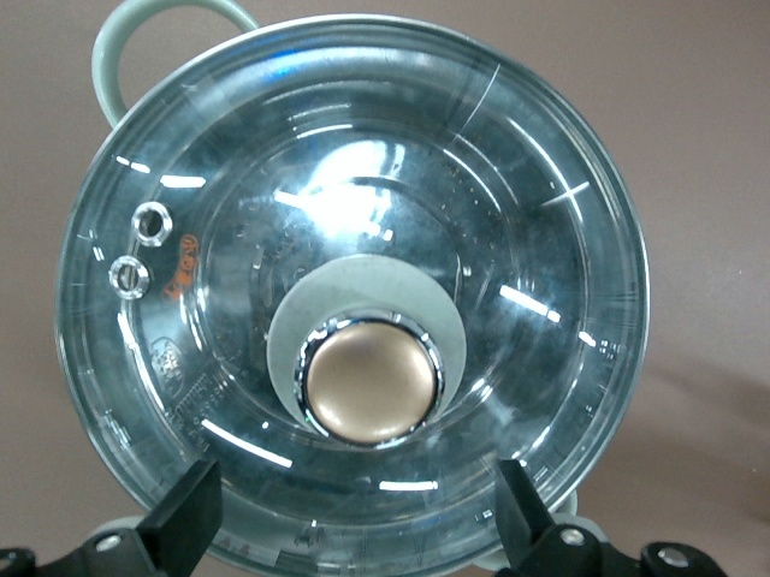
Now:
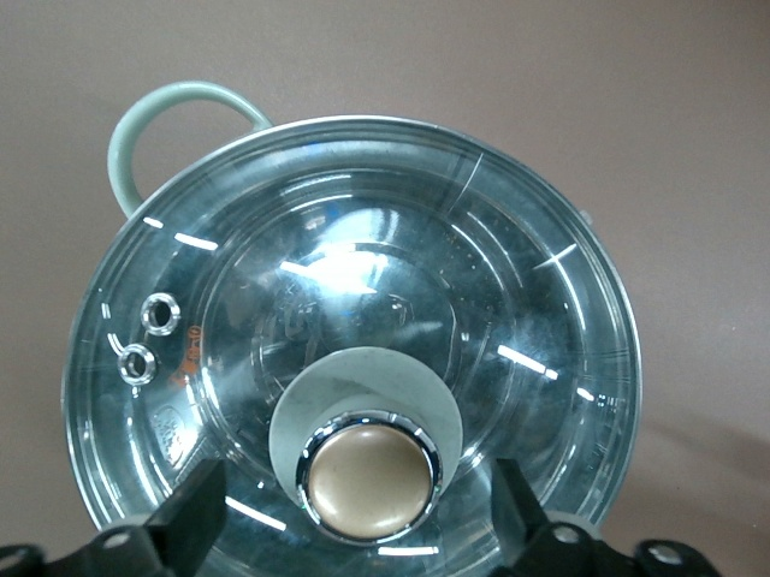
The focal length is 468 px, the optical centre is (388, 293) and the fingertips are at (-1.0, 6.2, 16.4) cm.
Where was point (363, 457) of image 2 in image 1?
[364, 357]
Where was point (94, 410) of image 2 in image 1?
[88, 331]
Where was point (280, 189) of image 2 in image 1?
[275, 108]
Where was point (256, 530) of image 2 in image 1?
[262, 468]
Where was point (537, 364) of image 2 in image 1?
[540, 306]
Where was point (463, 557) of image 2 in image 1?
[462, 491]
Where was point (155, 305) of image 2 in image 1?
[147, 215]
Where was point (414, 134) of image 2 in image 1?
[420, 39]
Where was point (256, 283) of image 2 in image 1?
[252, 214]
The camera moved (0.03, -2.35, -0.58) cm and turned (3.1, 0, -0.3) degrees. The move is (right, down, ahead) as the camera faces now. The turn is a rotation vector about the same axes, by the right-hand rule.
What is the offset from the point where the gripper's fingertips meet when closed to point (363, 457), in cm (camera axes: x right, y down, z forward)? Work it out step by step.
Match in image 1: (364, 357)
Lens distortion: small
With the camera's turn undone = (364, 357) rotated by (-3.1, 0, 0.3) degrees = (363, 383)
Parallax in y = 383 − 457 = -74 px
Pixels from centre = 383 − 293 = 90 px
Depth = (focal length × move down − pixels from centre × move ahead) / parallax = (468 × (-2.35) − 90 × (-0.58)) / (-74) = (-1099.8 − (-52.2)) / (-74) = -1047.6 / (-74) = 14.2 cm
Right of the camera = (x − centre x) × depth / focal length = (363 − 388) × 14.2 / 468 = -0.8 cm
Down from the camera = (y − centre y) × depth / focal length = (457 − 293) × 14.2 / 468 = 5.0 cm
Offset = (right, down, depth) − fingertips = (-0.8, 5.0, 14.2) − (-1.0, 6.2, 16.4) = (0.2, -1.2, -2.2) cm
Would closing now pinch that exact spot? maybe
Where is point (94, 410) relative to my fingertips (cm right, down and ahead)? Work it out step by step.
Match in image 1: (88, 331)
Lens distortion: small
With the camera's turn undone = (88, 331) rotated by (-3.1, 0, 0.3) degrees = (86, 355)
Parallax in y = 355 − 410 = -55 px
Pixels from centre = 355 − 293 = 62 px
Depth = (focal length × move down − pixels from centre × move ahead) / parallax = (468 × (-2.35) − 62 × (-0.58)) / (-55) = (-1099.8 − (-35.96)) / (-55) = -1063.84 / (-55) = 19.3 cm
Right of the camera ≈ -12.3 cm
Down from the camera ≈ 4.9 cm
Offset = (right, down, depth) − fingertips = (-12.3, 4.9, 19.3) − (-1.0, 6.2, 16.4) = (-11.3, -1.3, 2.9) cm
Would closing now pinch that exact spot? no
